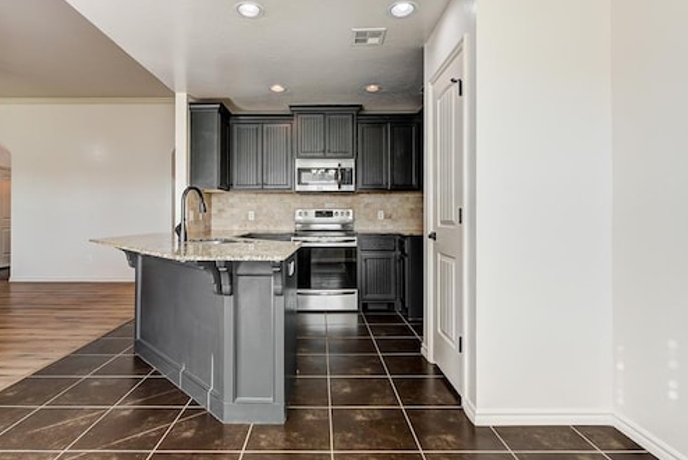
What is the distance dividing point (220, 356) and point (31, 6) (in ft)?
11.4

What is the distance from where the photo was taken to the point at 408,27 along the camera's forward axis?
265 centimetres

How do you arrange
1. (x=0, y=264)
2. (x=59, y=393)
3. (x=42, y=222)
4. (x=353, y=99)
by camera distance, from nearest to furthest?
1. (x=59, y=393)
2. (x=353, y=99)
3. (x=42, y=222)
4. (x=0, y=264)

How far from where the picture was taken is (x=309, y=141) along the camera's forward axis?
4.57 m

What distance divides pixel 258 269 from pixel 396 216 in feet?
10.9

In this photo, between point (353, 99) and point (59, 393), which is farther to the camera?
point (353, 99)

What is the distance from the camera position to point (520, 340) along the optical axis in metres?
2.00

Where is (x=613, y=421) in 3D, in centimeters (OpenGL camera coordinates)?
(135, -96, -200)

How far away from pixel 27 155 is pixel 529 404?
726 centimetres

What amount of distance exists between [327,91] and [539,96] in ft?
8.33

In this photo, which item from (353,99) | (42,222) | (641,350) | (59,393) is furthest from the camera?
(42,222)

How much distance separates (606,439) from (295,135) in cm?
391

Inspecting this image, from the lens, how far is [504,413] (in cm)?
199

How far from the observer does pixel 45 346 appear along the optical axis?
9.90ft

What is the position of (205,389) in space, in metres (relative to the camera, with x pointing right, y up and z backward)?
(-0.79, -0.90, -2.11)

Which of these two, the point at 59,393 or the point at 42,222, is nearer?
the point at 59,393

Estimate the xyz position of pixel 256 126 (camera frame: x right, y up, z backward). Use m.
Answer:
(-1.09, 1.29, -4.63)

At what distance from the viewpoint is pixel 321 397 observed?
2255 mm

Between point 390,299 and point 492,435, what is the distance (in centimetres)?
244

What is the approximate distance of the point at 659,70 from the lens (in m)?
1.71

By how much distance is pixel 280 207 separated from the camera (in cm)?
498

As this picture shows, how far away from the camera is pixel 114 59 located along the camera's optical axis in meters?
4.24

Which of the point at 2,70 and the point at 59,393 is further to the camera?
the point at 2,70
